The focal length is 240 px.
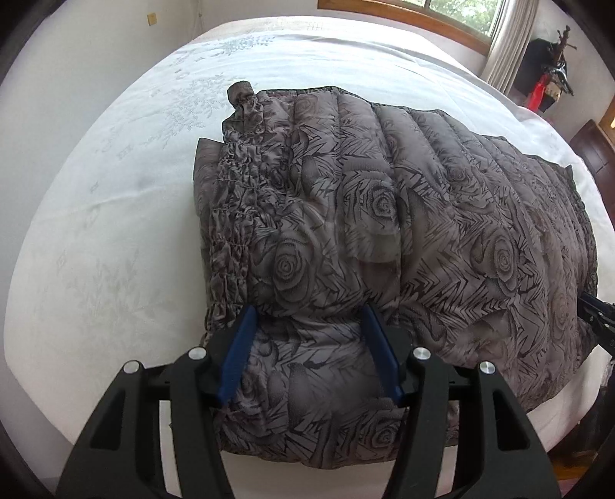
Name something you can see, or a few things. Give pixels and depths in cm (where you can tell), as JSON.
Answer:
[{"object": "grey quilted jacket", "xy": [384, 215], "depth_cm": 12.0}, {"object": "wooden-framed window", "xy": [423, 15]}, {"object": "white bed", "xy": [115, 215], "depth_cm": 17.6}]

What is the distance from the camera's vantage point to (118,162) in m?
0.224

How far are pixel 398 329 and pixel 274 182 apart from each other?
0.341ft

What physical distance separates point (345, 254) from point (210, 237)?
0.074 metres

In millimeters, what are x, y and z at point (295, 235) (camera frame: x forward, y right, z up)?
(118, -7, 8)

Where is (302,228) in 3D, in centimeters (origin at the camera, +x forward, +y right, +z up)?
(11.9, -0.3, 1.1)

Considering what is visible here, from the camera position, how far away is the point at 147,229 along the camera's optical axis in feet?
0.555

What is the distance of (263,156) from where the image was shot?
14.0 cm

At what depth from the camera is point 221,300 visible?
11.5cm

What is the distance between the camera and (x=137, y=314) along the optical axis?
0.455 ft

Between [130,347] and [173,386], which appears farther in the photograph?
[130,347]

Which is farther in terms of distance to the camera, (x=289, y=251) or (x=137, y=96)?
(x=137, y=96)

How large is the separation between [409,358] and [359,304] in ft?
0.146

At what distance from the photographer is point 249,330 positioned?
10.3 cm

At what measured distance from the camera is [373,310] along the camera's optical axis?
106 millimetres

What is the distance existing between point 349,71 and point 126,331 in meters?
0.470

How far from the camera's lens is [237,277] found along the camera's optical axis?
117 millimetres
